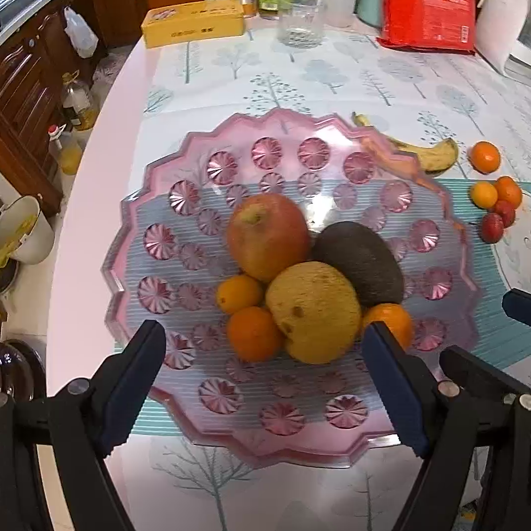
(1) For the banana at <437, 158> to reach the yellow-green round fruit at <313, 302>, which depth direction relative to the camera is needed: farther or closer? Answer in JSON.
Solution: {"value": "closer"}
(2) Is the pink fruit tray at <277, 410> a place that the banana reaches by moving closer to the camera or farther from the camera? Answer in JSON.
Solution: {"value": "closer"}
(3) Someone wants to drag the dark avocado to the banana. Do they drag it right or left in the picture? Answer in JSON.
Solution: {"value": "right"}
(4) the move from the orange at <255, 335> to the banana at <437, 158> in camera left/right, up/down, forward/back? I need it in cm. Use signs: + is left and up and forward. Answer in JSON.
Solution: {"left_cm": -20, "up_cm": 16, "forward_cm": 10}
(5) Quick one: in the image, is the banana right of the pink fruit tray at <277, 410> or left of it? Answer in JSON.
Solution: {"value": "right"}
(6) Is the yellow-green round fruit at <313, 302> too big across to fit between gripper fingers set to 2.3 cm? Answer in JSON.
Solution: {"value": true}
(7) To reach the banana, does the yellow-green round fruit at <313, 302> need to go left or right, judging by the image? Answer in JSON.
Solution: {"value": "right"}
